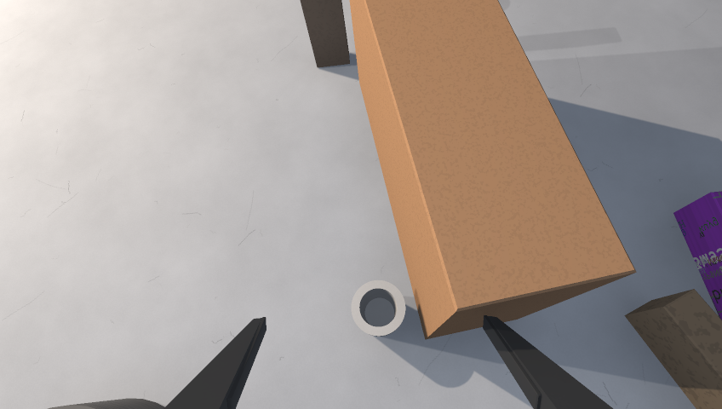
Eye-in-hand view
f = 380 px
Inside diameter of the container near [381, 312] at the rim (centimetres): 2.1 cm
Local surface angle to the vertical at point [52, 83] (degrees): 90 degrees
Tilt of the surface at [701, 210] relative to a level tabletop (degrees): 90 degrees
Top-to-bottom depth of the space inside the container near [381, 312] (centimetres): 2.3 cm
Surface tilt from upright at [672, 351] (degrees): 0 degrees
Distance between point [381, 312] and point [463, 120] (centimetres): 13.7 cm
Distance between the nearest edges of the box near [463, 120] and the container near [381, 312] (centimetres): 0.9 cm
